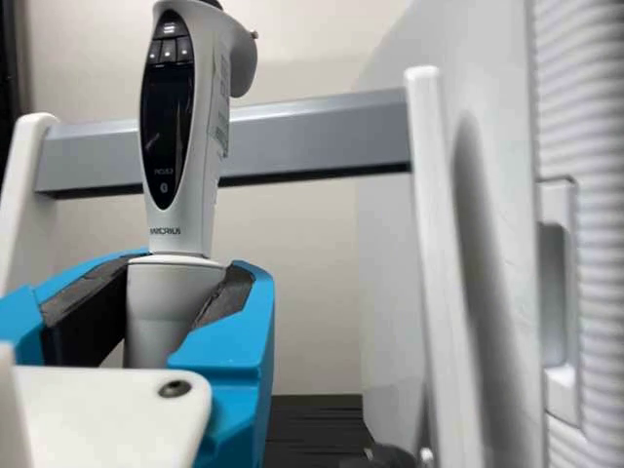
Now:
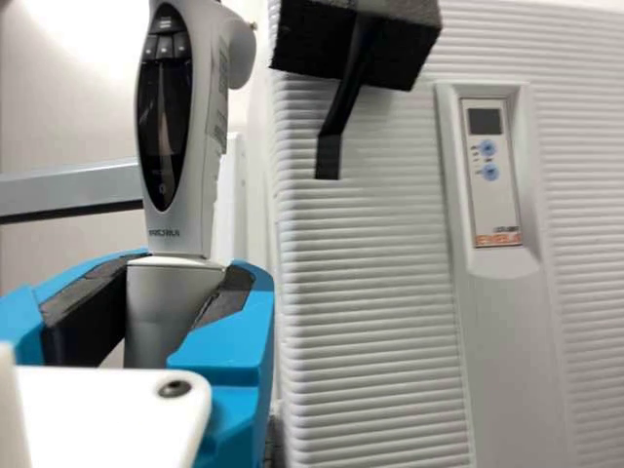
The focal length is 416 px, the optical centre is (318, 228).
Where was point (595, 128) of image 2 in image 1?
out of view
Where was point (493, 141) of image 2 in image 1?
out of view
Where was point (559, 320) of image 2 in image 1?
out of view
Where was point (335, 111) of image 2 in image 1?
out of view
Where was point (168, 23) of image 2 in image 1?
moved
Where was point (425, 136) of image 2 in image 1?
out of view
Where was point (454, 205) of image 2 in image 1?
out of view
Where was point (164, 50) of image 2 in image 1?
moved
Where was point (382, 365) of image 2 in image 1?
out of view
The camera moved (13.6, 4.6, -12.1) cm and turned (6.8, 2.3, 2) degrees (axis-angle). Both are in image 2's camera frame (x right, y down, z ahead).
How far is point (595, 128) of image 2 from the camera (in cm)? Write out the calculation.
In image 1: out of view, so can't triangulate
Estimated depth ~ 41.2 cm
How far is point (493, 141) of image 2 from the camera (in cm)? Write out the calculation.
In image 1: out of view, so can't triangulate
Estimated depth ~ 38.9 cm
